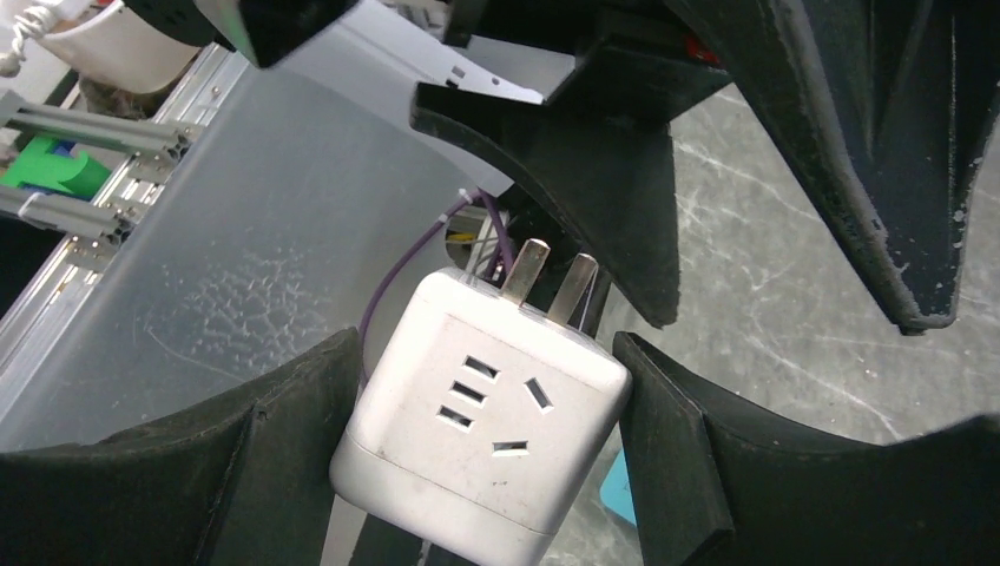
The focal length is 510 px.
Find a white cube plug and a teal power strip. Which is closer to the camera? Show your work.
White cube plug: at (491, 403), depth ≈ 11.4 cm
Teal power strip: at (616, 492), depth ≈ 35.3 cm
Depths: 11.4 < 35.3
Closer to the camera: white cube plug
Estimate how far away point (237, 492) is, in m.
0.079
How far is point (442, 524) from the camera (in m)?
0.112
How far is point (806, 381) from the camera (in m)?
0.396
